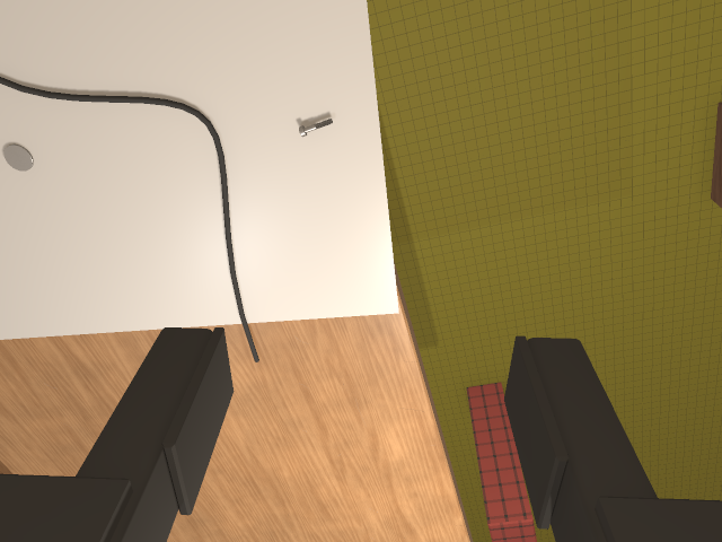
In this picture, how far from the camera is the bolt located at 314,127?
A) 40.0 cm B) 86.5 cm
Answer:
A
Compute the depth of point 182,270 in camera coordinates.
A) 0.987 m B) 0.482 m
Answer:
B
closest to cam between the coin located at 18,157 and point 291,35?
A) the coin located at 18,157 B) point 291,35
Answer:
B
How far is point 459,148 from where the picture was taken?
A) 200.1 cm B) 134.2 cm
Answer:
B
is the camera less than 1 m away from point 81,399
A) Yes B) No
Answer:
A
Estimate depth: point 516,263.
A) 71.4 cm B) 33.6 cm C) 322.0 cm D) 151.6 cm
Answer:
D
